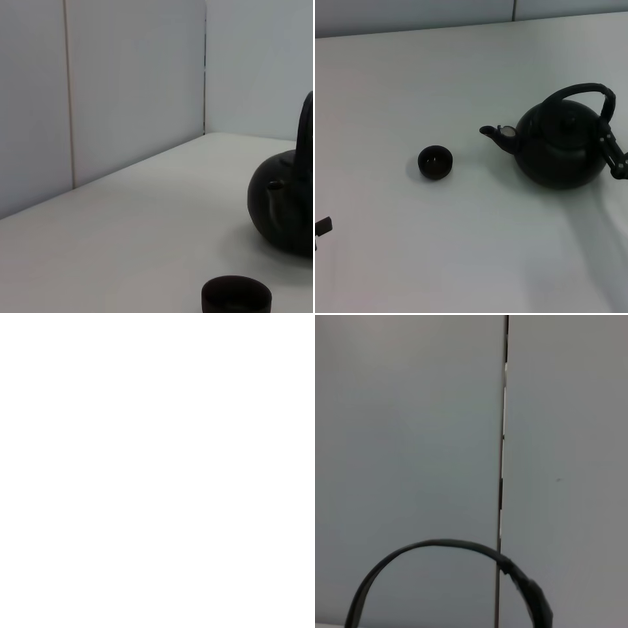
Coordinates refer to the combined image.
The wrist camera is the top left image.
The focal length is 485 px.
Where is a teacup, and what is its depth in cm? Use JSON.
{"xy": [237, 298], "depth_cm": 39.1}
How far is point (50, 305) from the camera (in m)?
0.398
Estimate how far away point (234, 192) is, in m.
0.660
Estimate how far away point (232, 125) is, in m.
1.006
